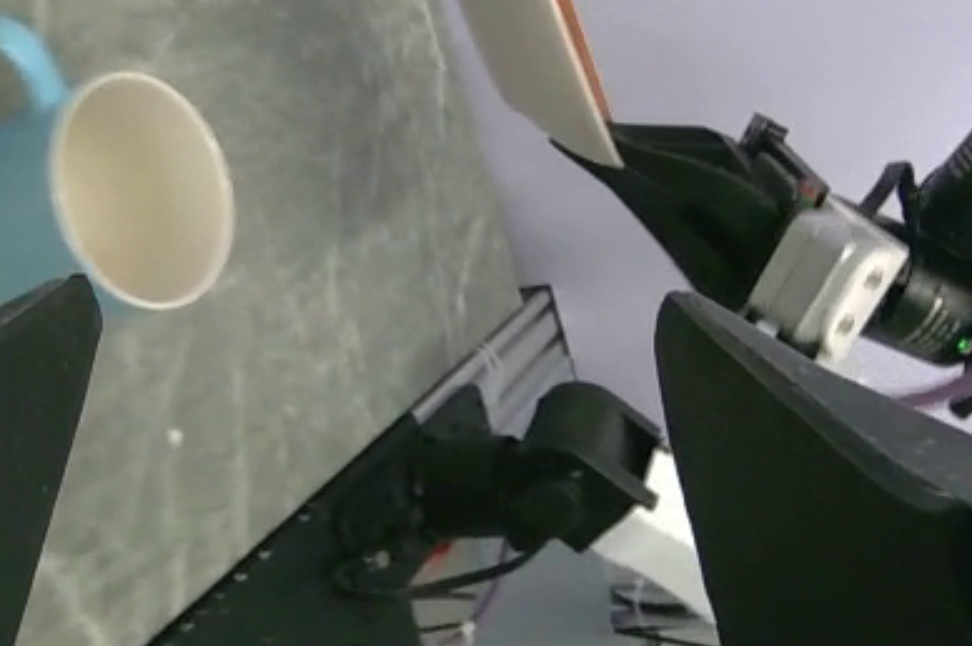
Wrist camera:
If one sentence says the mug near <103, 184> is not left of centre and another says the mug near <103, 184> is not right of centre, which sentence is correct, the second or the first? The second
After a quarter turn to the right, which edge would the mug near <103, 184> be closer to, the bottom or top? Top
